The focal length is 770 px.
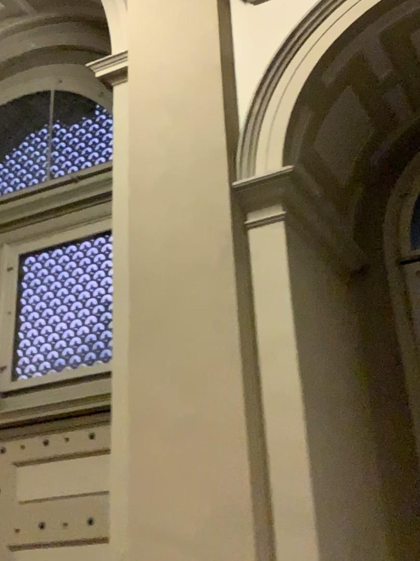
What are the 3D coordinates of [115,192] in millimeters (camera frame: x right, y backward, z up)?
(-462, -3757, 426)

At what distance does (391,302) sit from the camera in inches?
165

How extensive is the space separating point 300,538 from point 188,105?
1.99m

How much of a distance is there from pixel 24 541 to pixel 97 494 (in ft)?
1.88

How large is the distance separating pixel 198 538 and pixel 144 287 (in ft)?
3.55

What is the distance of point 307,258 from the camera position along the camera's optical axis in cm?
353

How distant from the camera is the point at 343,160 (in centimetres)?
414

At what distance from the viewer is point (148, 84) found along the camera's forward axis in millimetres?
3882

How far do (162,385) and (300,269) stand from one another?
0.78 metres

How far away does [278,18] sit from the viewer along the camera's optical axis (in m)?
3.82

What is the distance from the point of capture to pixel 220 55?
150 inches

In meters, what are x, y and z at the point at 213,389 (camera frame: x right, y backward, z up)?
(0.01, -3.17, -0.43)

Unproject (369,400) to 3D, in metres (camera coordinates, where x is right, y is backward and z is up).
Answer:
(0.77, -3.86, -0.57)

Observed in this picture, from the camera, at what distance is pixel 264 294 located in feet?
10.7

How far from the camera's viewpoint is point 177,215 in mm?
3519

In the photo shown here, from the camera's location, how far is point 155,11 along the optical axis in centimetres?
403
